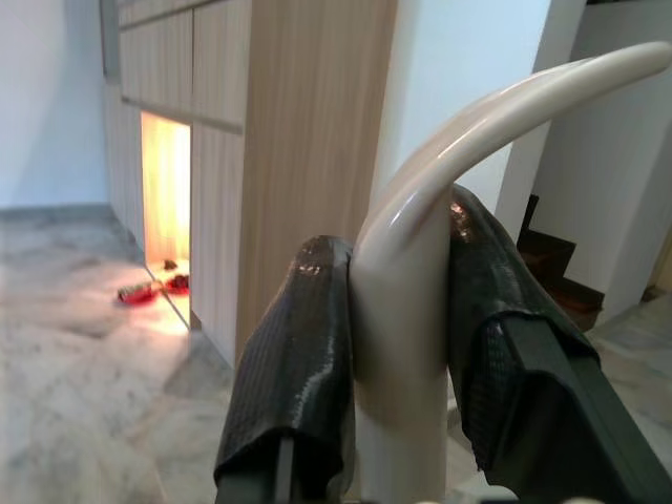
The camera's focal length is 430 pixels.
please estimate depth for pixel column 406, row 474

That's 9 centimeters.

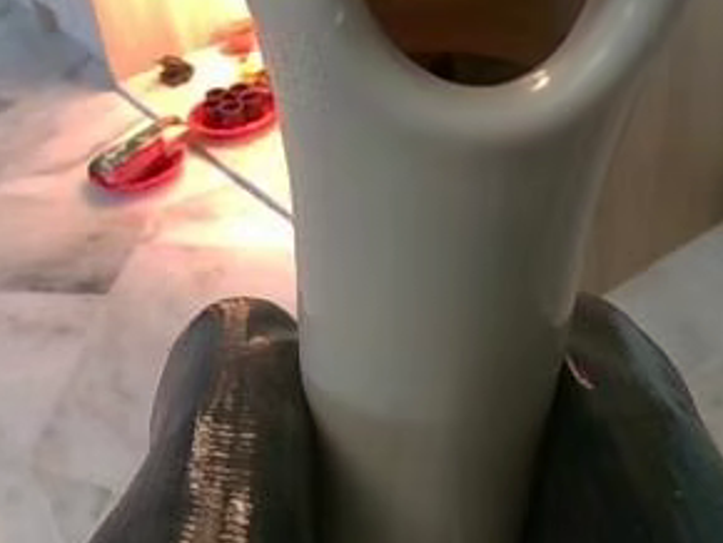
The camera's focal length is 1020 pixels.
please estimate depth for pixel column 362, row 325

That's 7 centimeters.

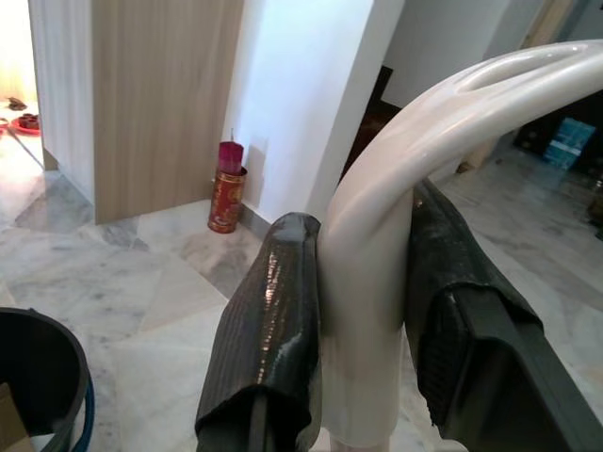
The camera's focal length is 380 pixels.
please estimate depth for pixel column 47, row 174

That's 133 centimeters.

